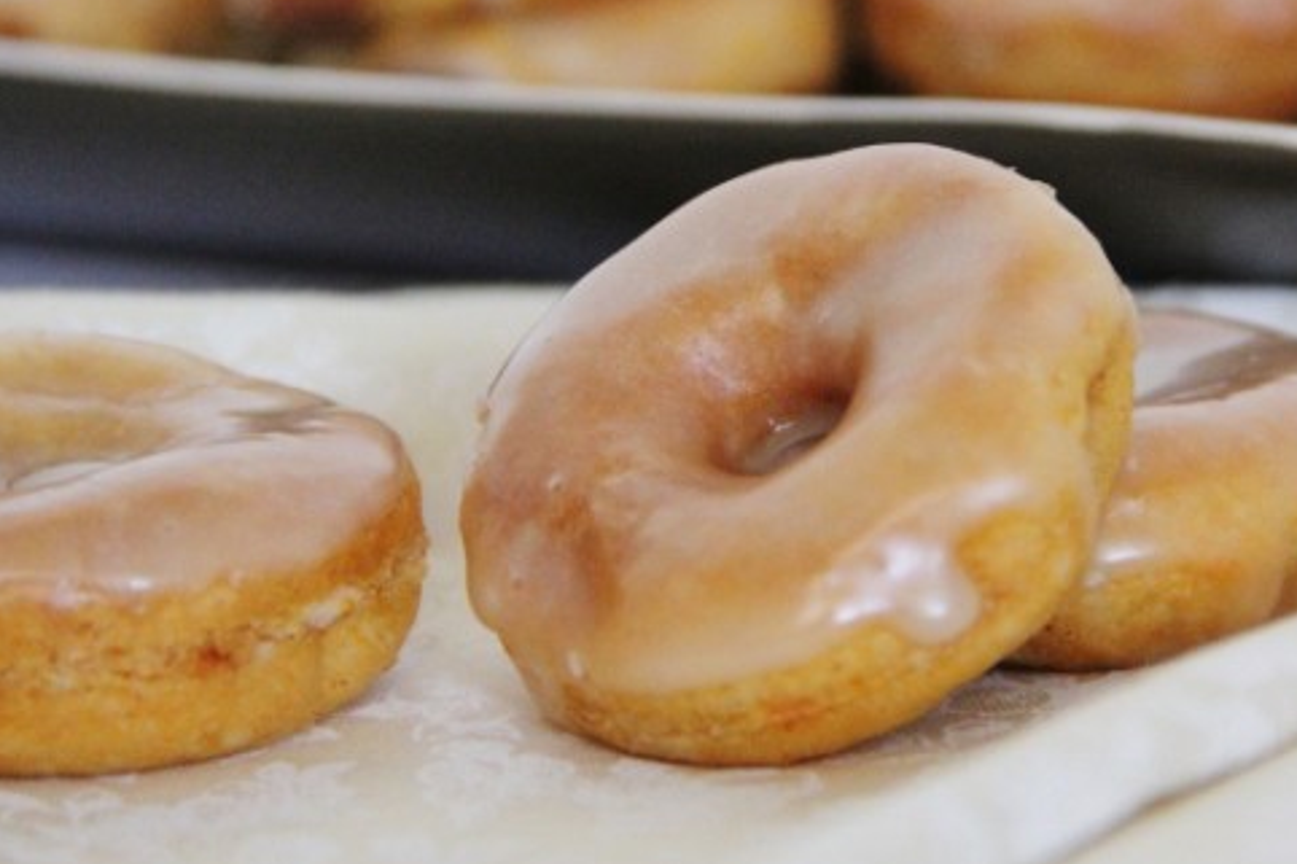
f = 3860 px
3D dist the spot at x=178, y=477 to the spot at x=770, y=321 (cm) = 7
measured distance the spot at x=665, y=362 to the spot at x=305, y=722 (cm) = 6
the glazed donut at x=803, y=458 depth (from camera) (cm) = 42
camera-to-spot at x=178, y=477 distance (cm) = 43
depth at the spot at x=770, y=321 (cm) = 44
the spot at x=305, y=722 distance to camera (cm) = 44
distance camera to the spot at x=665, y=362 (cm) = 43
